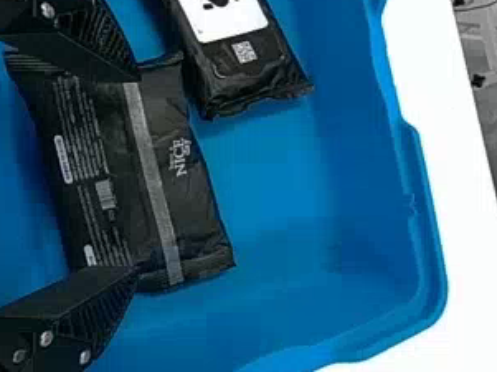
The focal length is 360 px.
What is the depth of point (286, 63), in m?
0.25
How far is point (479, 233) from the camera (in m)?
0.35
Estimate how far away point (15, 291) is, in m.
0.18
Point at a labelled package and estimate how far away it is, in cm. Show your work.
Location: (137, 210)
Edges: (50, 180), (195, 141)
Size in pixels = √((195 − 50)² + (180 − 141)²) = 150 px
True size ≈ 7.7 cm
Depth = focal length × true size / size in pixels = 360 × 7.7 / 150 = 18.5 cm
